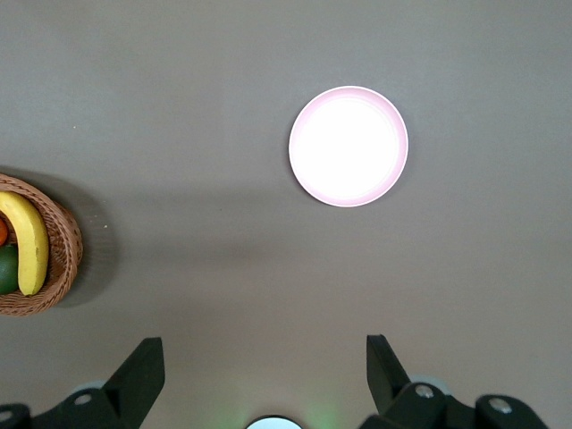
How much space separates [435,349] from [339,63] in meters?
0.56

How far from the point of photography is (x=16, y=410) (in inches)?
3.84

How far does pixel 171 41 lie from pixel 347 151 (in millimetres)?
343

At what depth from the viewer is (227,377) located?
687mm

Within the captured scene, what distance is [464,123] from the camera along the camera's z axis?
0.58 m

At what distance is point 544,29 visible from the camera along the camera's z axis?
55.4cm

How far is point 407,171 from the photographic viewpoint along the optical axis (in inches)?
23.69

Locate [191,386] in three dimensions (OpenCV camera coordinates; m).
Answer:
(-0.194, 0.344, 0.692)

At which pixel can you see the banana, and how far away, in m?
(29,242), 0.579 m

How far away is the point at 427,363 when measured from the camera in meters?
0.68

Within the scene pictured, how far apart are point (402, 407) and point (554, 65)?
68.9cm

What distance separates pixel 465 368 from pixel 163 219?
0.65 meters

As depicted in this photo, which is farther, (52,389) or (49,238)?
(52,389)

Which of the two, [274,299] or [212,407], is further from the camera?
[212,407]

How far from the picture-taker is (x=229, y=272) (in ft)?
2.11

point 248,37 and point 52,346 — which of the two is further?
point 52,346

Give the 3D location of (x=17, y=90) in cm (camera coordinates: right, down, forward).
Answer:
(-45.9, -21.2, 58.2)

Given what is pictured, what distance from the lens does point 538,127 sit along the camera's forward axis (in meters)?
0.58
